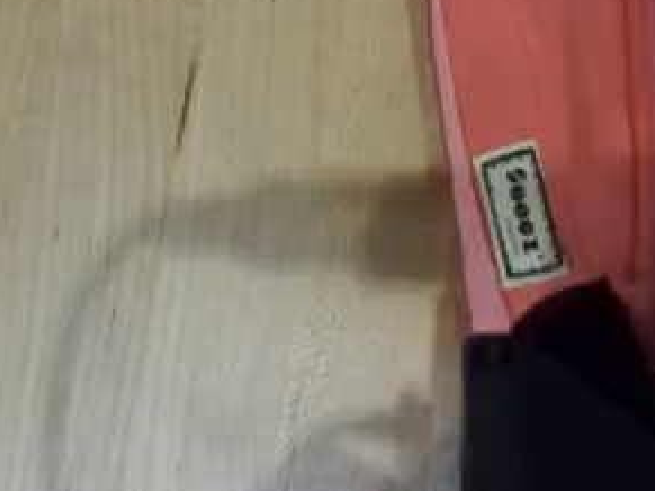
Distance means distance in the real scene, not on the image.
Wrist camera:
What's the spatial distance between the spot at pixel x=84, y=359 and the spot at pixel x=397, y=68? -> 13.4 cm.
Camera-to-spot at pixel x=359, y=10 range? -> 26.8 cm.
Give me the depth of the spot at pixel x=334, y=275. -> 26.1 cm.
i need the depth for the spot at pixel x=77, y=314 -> 27.0 cm.
